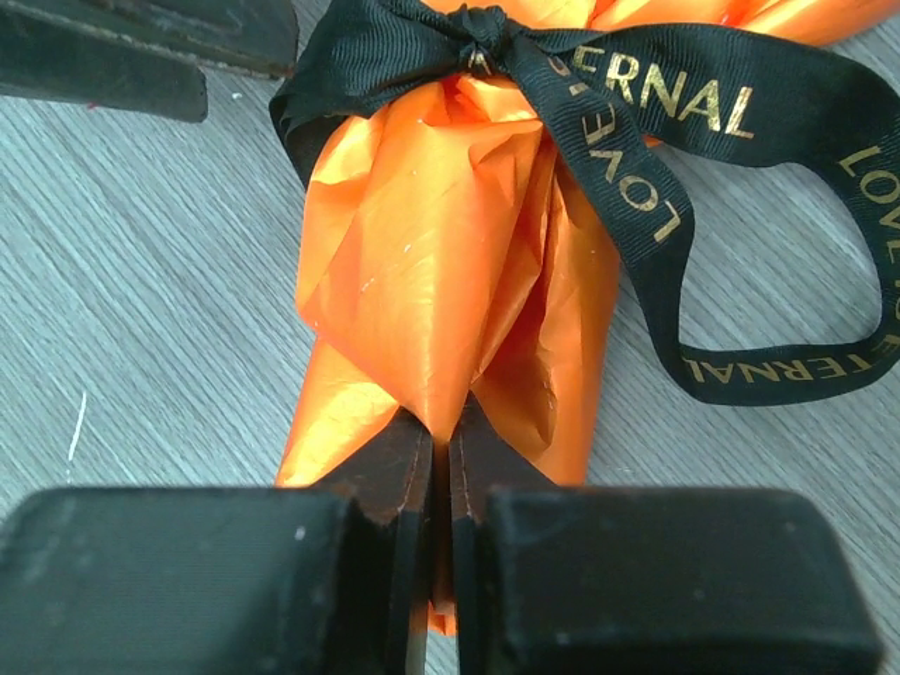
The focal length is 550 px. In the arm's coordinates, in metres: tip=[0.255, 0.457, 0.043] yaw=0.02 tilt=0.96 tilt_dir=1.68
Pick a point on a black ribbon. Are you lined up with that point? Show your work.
Black ribbon: at (633, 127)
Where the gripper would land, going straight down: (451, 400)
Gap right in the picture ≈ 0.046 m
Gap up in the picture ≈ 0.065 m
Picture right, in the arm's axes = (cos(yaw), sin(yaw)) = (cos(0.02), sin(0.02)) = (1.000, 0.020)
Picture up, in the arm's axes = (-sin(yaw), cos(yaw)) = (-0.020, 1.000)
Move = gap right × picture right + gap up × picture up = 0.046 × (1.000, 0.020) + 0.065 × (-0.020, 1.000) = (0.045, 0.066) m
New position = tip + move = (0.255, 0.457) + (0.045, 0.066) = (0.300, 0.523) m
Distance to move = √(0.045² + 0.066²) = 0.080 m
Lined up (within 0.02 m)? 0.080 ≥ 0.02, so no
